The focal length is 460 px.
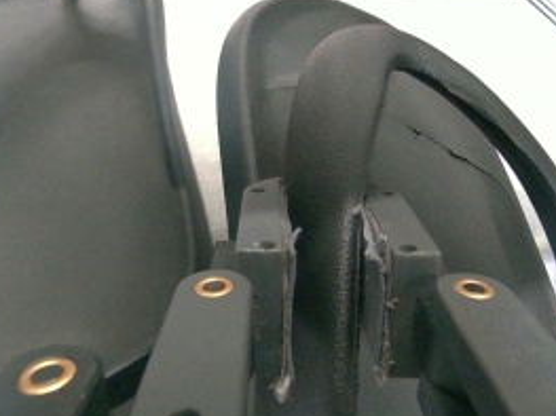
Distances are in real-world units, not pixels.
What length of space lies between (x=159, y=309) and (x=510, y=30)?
0.342 metres

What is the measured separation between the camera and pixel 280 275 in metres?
0.082

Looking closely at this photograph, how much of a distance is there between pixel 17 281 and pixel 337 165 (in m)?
0.100

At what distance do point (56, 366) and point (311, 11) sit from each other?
17.2cm

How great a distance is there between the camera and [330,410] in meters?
0.087

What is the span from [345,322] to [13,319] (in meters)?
0.094

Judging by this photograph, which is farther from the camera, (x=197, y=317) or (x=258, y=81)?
(x=258, y=81)

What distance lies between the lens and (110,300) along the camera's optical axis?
0.442 ft

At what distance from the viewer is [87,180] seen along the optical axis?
0.525 ft

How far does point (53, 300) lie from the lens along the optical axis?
5.19 inches

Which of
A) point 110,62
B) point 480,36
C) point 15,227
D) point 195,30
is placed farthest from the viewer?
point 480,36

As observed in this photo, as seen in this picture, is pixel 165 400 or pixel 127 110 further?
pixel 127 110

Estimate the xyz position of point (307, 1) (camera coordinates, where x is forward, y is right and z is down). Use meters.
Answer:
(0.194, 0.013, -0.086)

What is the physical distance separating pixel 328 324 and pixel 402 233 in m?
0.023

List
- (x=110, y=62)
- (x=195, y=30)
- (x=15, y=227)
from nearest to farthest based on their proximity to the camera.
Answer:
1. (x=15, y=227)
2. (x=110, y=62)
3. (x=195, y=30)

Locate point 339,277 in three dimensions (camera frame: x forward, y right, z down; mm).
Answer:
(92, 12, 14)

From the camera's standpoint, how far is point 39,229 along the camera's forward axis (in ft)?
0.477

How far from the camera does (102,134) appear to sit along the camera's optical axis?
0.571 feet

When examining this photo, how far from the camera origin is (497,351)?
59 millimetres

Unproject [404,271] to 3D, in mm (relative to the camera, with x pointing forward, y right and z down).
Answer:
(78, 22, 11)

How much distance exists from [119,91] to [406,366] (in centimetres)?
15.8

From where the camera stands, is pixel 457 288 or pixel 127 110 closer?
pixel 457 288

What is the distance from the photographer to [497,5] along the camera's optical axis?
370 mm
